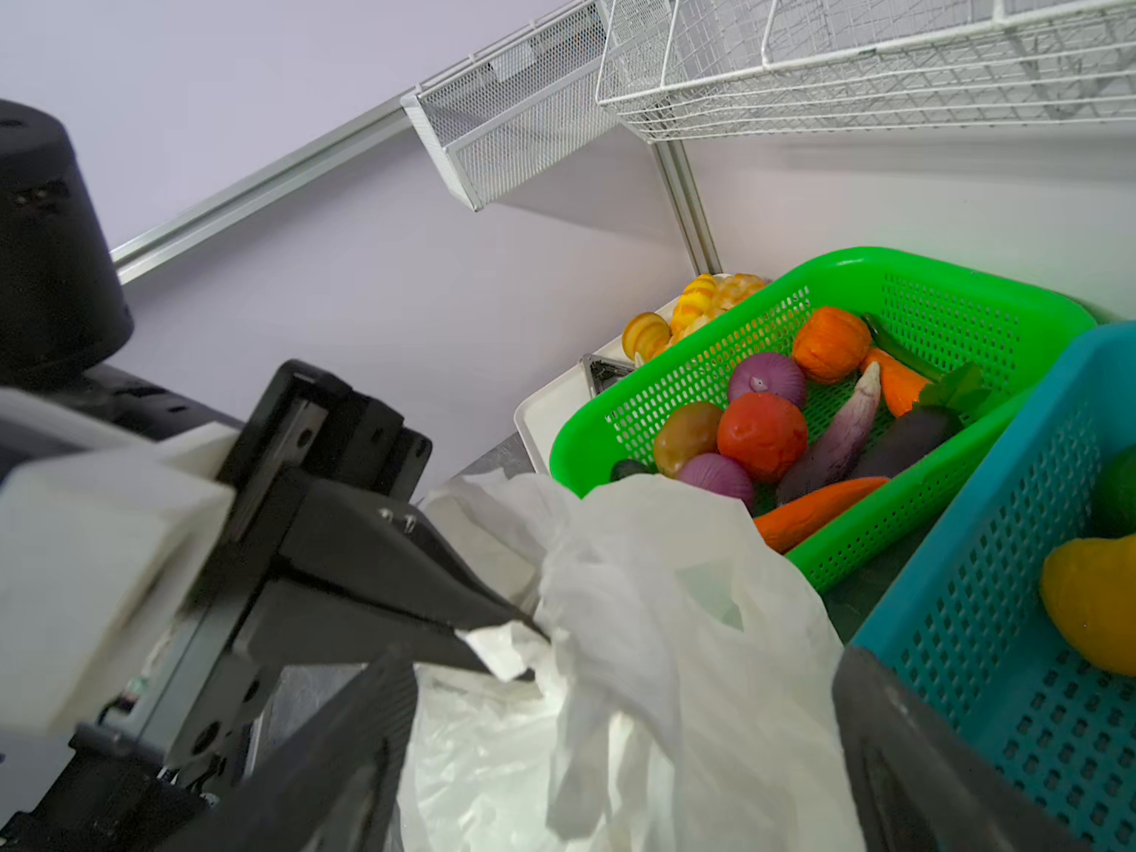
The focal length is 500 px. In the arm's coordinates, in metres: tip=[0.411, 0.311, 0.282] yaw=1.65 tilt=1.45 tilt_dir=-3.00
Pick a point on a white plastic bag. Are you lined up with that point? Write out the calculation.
White plastic bag: pixel (667, 739)
Going straight down, the gripper lands at: (652, 721)
Error right in the picture ≈ 0.002 m
Error up in the picture ≈ -0.002 m
Picture right, in the arm's axes = (cos(yaw), sin(yaw)) = (cos(1.65), sin(1.65)) = (-0.079, 0.997)
Picture up, in the arm's axes = (-sin(yaw), cos(yaw)) = (-0.997, -0.079)
Move = error right * picture right + error up * picture up = 0.002 * (-0.079, 0.997) + (-0.002) * (-0.997, -0.079) = (0.002, 0.002) m
Target = tip + move = (0.411, 0.311) + (0.002, 0.002) = (0.413, 0.313) m
Length of the move = sqrt(0.002^2 + 0.002^2) = 0.003 m
Lined up (within 0.02 m)? 0.003 < 0.02, so yes
